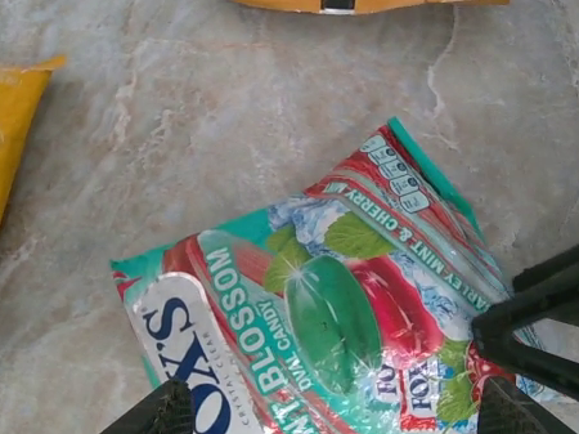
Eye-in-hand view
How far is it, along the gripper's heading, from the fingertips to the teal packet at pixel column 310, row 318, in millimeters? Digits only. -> 82
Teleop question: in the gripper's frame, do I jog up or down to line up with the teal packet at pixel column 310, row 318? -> down
